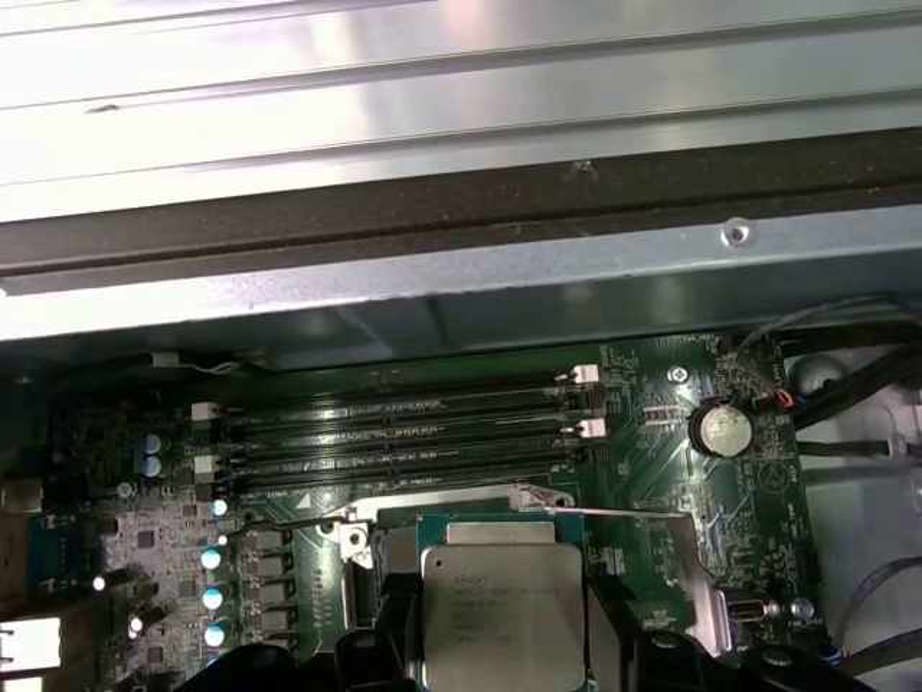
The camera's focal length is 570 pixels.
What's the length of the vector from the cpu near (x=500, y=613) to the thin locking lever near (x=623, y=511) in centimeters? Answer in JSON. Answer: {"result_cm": 9.4}
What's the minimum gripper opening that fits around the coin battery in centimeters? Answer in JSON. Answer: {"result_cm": 2.4}
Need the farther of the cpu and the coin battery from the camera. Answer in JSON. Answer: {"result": "coin battery"}
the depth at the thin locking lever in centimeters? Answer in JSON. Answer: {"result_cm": 22.4}
